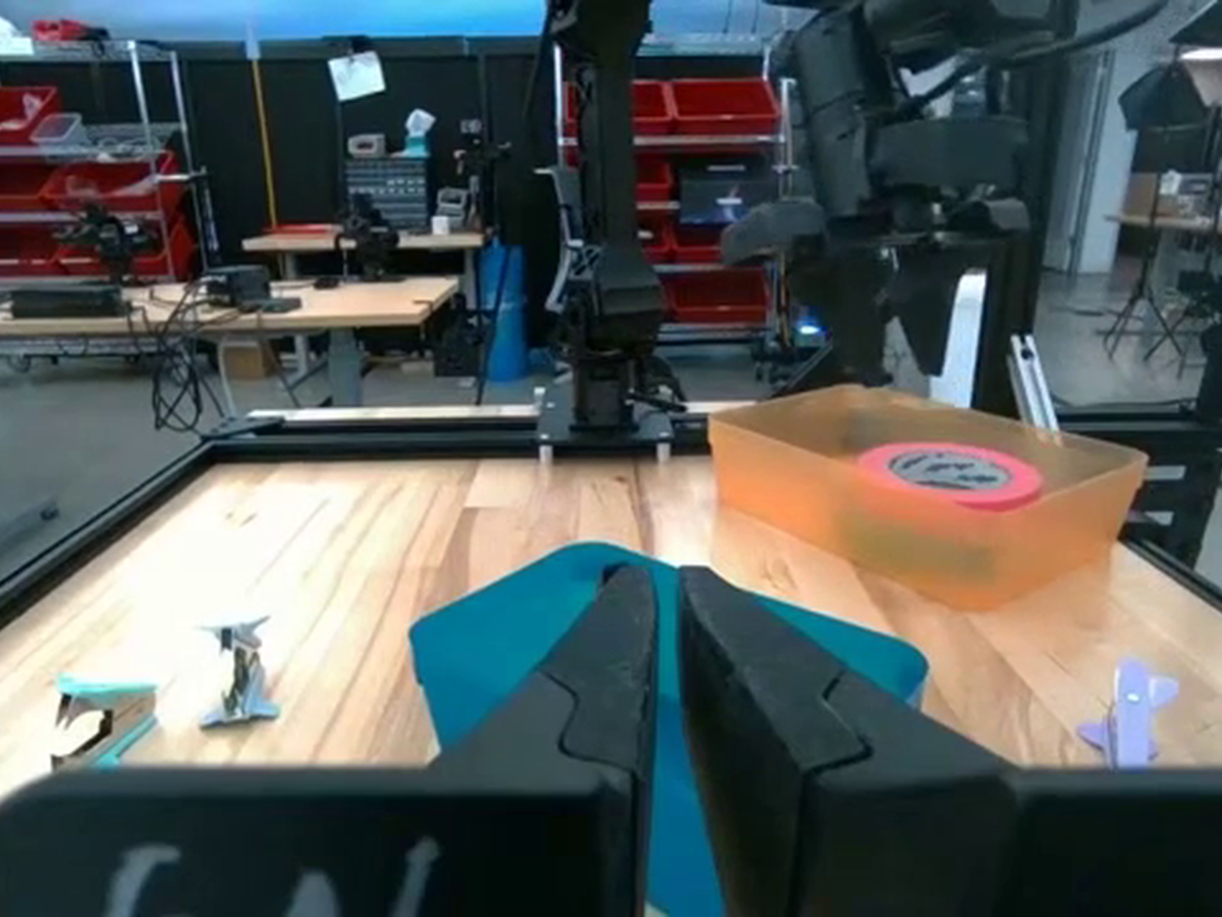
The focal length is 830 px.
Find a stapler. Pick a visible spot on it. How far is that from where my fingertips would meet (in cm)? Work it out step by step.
Where the fingertips would meet: pixel (671, 611), depth ≈ 11.0 cm
Stapler: pixel (105, 709), depth ≈ 40.5 cm
Ahead = object depth − fingertip depth = 40.5 − 11.0 = 29.5 cm
Right of the fingertips ≈ -25.3 cm
Down from the fingertips ≈ 10.1 cm
Straight-line distance = √(ahead² + right² + down²) = √(29.5² + (-25.3)² + 10.1²) = 40.2 cm
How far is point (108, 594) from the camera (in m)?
0.523
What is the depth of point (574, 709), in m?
0.068
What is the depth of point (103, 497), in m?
2.932
